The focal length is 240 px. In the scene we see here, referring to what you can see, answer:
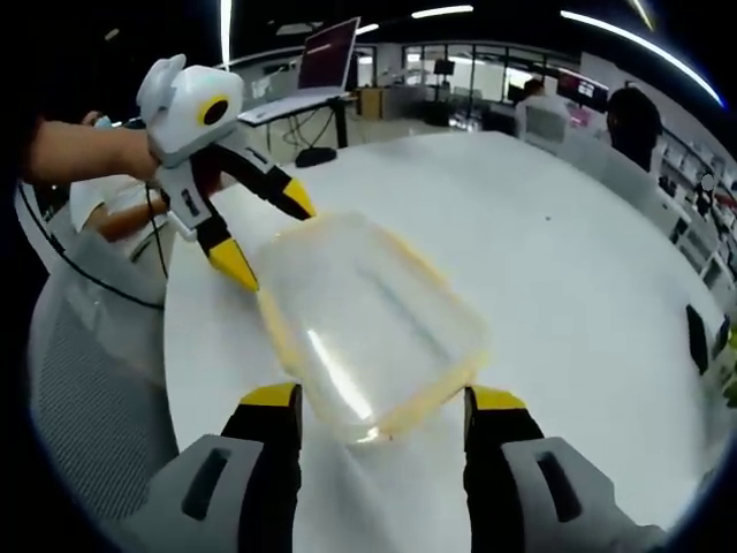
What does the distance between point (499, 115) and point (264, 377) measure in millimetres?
4850

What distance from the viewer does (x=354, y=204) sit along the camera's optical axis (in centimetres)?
36.2

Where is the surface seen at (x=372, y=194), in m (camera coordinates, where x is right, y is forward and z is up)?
(-0.010, 0.384, 0.141)

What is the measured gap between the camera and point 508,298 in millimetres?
231

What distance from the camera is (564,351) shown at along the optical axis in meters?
0.183

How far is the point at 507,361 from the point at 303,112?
643mm

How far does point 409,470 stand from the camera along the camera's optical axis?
0.132 metres

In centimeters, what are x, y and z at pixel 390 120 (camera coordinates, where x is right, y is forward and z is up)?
(24.4, 404.9, 313.2)

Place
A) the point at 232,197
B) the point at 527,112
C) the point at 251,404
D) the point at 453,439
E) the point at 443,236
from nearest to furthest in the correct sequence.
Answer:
1. the point at 251,404
2. the point at 453,439
3. the point at 443,236
4. the point at 232,197
5. the point at 527,112

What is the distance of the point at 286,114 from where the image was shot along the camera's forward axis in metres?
0.454

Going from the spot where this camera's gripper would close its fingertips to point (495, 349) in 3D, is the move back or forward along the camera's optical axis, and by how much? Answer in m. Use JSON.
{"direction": "forward", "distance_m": 0.066}

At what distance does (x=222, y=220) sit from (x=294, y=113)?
0.487 m

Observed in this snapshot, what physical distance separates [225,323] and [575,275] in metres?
0.432

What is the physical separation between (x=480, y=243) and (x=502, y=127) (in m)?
4.493

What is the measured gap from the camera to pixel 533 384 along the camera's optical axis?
16.7 centimetres

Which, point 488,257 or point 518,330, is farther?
point 488,257

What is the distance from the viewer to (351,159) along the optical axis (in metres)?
0.513

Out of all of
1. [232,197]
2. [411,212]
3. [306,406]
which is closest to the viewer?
[306,406]

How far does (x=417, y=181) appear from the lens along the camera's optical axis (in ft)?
1.369

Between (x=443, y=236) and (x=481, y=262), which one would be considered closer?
(x=481, y=262)

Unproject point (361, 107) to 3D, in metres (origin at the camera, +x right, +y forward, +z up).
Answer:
(-0.350, 4.002, 3.456)

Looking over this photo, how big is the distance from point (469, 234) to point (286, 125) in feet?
2.847

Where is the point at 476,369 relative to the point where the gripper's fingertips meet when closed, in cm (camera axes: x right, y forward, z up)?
(6.8, 5.0, -1.7)

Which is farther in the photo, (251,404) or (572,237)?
(572,237)

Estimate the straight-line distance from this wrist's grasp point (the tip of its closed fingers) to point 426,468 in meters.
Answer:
0.081

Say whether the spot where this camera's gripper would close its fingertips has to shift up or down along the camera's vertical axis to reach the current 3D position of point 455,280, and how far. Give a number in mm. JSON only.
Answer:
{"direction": "up", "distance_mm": 55}

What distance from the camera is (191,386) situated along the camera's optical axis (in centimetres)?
16.8
